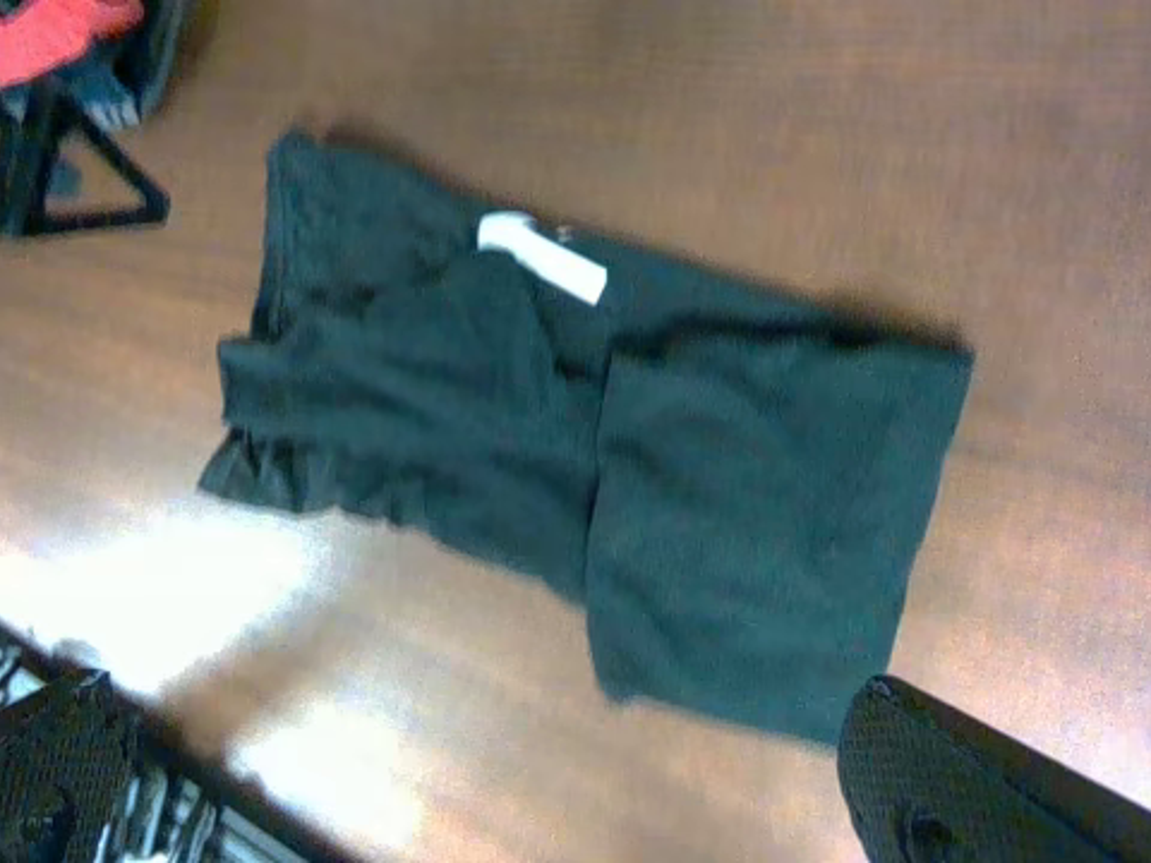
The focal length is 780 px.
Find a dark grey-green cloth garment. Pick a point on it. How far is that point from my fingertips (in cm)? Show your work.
Where the fingertips would meet: at (480, 714), depth ≈ 9.5 cm
Dark grey-green cloth garment: at (667, 444), depth ≈ 37.1 cm
Ahead = object depth - fingertip depth = 37.1 - 9.5 = 27.6 cm
Right of the fingertips ≈ 8.9 cm
Down from the fingertips ≈ -2.7 cm
Straight-line distance = sqrt(ahead^2 + right^2 + down^2) = sqrt(27.6^2 + 8.9^2 + (-2.7)^2) = 29.1 cm
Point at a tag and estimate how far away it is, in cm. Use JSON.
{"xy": [507, 228], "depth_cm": 43.5}
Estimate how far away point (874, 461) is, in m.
0.326
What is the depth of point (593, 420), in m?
0.403
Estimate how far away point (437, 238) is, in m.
0.458
